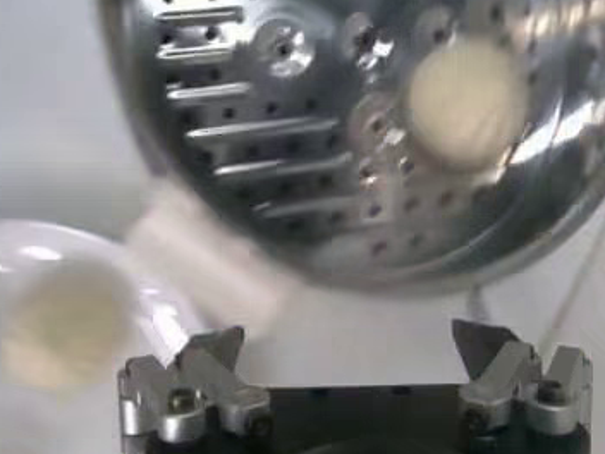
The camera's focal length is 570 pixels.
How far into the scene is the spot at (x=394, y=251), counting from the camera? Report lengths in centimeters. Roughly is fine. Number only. 35
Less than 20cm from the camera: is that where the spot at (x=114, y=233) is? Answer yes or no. no
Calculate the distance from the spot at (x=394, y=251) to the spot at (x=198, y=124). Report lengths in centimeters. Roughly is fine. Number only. 14
